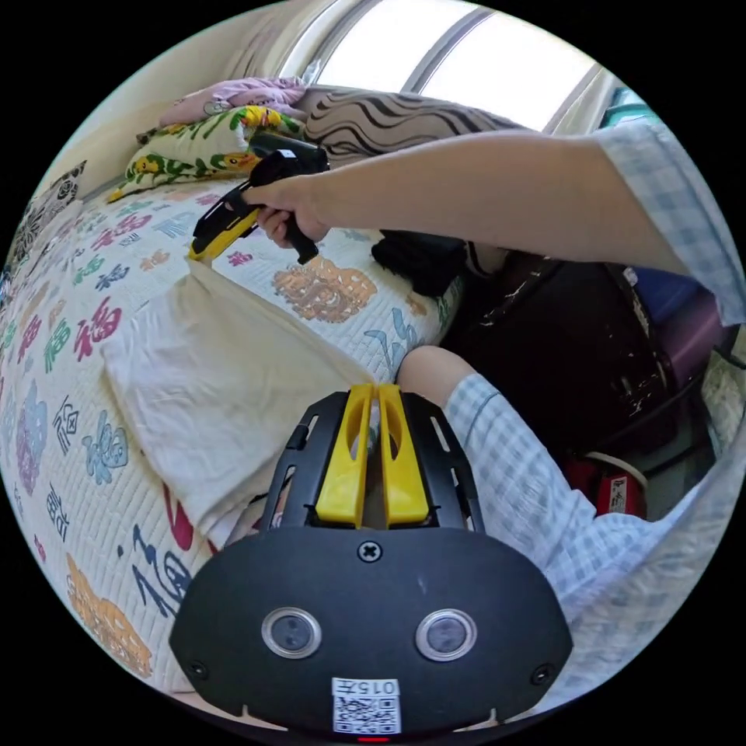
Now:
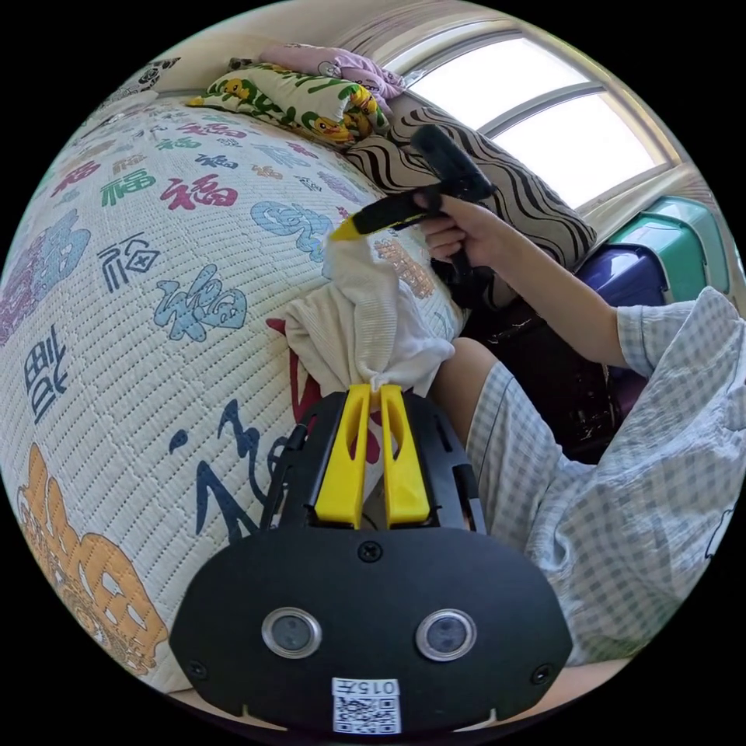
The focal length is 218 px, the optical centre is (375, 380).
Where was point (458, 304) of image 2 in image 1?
[423, 294]
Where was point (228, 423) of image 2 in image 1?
[137, 541]
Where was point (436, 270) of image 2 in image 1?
[382, 262]
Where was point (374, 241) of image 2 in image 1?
[274, 273]
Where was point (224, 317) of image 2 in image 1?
[117, 458]
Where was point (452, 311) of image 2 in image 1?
[410, 311]
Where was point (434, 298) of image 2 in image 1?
[370, 308]
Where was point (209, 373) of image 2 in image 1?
[119, 505]
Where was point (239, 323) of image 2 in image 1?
[125, 460]
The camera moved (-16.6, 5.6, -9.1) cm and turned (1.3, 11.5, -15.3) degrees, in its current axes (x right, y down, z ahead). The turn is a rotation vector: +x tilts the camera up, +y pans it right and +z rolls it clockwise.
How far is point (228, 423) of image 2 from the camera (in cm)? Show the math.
In image 1: (137, 541)
Lens distortion: too large to triangulate
Depth ~ 12.4 cm
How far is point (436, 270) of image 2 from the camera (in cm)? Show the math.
In image 1: (382, 262)
Lens distortion: too large to triangulate
Depth ~ 51.7 cm
